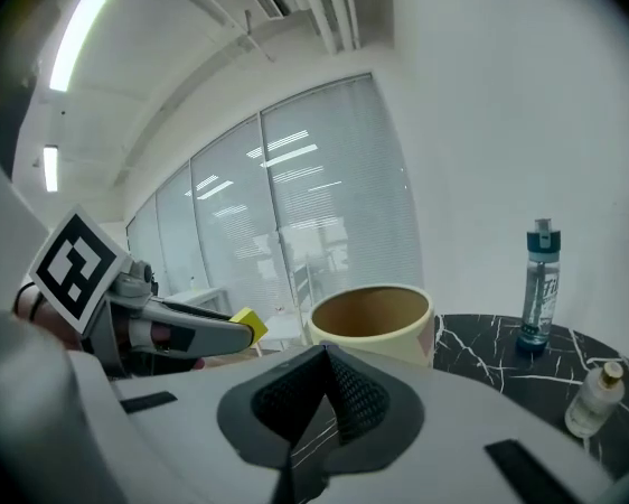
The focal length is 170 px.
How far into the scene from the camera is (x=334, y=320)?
28.1 centimetres

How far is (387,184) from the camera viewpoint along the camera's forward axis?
1127 millimetres

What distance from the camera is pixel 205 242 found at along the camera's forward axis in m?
1.801

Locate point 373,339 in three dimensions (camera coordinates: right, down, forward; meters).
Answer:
(0.056, 0.085, 0.146)

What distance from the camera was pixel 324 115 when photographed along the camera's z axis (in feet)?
3.994

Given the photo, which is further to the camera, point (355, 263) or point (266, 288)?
point (266, 288)

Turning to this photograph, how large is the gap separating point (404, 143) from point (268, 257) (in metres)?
1.428

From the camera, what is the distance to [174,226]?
6.452 feet

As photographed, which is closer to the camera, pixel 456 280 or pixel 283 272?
pixel 456 280

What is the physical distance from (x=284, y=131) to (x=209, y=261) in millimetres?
1564

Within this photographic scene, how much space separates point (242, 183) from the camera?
1539mm

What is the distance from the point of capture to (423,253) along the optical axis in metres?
1.043

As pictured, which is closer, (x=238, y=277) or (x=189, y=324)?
(x=189, y=324)

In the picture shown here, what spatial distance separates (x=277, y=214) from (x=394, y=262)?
1.039 meters

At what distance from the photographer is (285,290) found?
1.504 meters

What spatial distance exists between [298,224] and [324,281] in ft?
1.698

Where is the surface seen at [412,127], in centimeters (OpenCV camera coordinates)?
(67.7, -90.9, 95.2)

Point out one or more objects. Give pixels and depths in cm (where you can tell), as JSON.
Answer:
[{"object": "water bottle", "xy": [538, 287]}, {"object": "container", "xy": [374, 323], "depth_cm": 30.0}, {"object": "small grey bottle", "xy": [593, 399]}]
